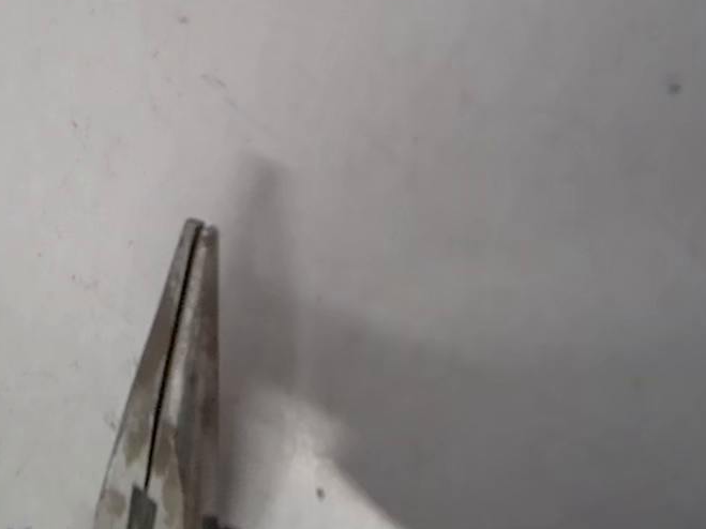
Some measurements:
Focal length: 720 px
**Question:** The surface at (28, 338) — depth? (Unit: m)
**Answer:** 0.135 meters.

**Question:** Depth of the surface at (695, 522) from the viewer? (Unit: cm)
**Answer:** 9.5 centimeters.

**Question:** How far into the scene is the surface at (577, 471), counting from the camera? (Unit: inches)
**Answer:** 3.9 inches.

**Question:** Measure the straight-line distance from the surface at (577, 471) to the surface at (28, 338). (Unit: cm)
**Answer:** 9.5 centimeters.

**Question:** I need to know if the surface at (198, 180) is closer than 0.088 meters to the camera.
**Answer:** No.

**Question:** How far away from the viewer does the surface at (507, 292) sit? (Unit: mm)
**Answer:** 97 millimeters.

